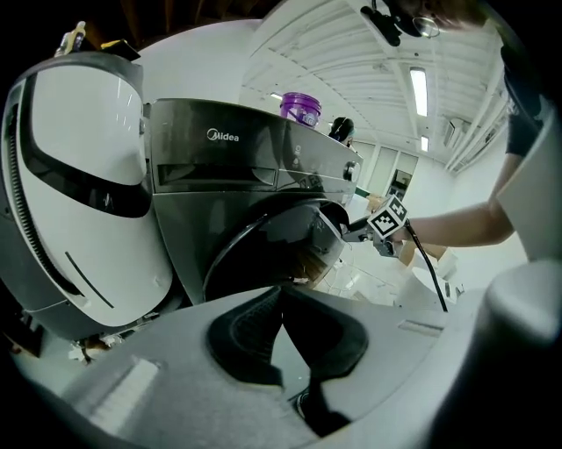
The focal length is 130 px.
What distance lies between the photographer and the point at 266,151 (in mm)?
201

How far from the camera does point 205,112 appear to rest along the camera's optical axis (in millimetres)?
132

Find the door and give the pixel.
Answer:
(264, 255)

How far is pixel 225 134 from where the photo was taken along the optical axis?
0.522ft

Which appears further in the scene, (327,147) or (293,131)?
(327,147)

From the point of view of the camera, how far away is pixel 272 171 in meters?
0.226

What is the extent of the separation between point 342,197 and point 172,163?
44.7 centimetres

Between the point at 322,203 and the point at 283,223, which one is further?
the point at 322,203

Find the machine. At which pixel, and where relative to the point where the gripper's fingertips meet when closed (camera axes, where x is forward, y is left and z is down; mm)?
[255,176], offset (106, 48, -134)

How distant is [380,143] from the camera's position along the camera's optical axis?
3.987 meters

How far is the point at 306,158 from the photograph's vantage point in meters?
0.249

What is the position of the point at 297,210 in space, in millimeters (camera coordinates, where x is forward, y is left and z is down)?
(264, -35, -28)

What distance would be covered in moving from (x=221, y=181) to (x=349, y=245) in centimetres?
221.7

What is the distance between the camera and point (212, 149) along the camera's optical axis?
0.529 ft

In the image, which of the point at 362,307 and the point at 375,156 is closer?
the point at 362,307

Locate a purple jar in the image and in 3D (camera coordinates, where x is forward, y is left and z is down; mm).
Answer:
(300, 108), at (379, -75, -410)

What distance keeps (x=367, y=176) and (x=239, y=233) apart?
19.841 ft

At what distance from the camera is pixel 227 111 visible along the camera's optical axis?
14.4 centimetres

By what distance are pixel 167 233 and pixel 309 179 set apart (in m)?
0.296

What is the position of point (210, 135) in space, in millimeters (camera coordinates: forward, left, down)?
(150, 95, -121)
